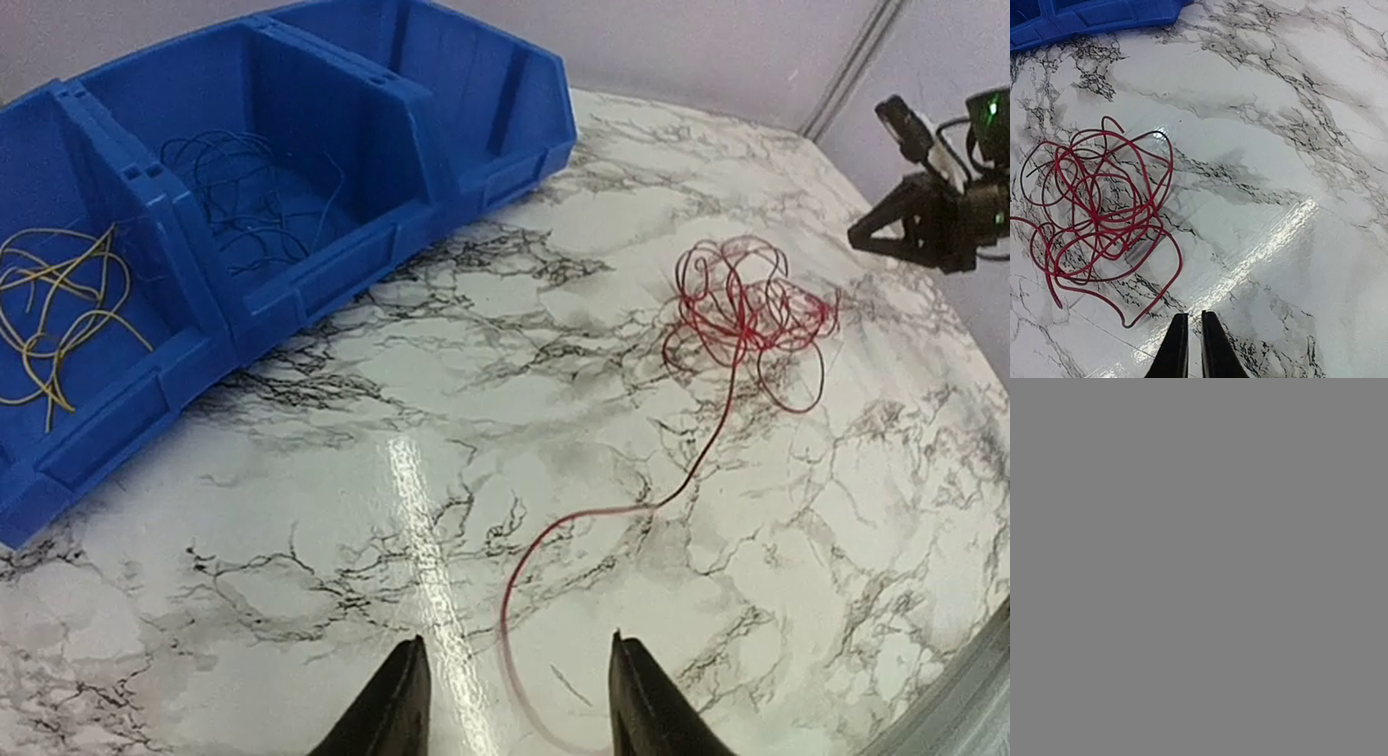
Question: Give me the direct distance from pixel (x=158, y=449) to the blue three-compartment bin at (x=474, y=95).
(A) 36.7 cm
(B) 17.2 cm
Answer: A

Question: From this vantage point, how far off is pixel (x=158, y=449)?
(A) 240.8 cm
(B) 23.8 cm
(C) 111.3 cm
(D) 51.4 cm
Answer: B

Question: How far away from the viewer does the blue three-compartment bin at (x=474, y=95) sit?
(A) 41.1 cm
(B) 67.0 cm
(C) 178.6 cm
(D) 109.4 cm
Answer: A

Question: What distance is pixel (x=112, y=379) from the camera at?
(A) 50.5 cm
(B) 24.4 cm
Answer: B

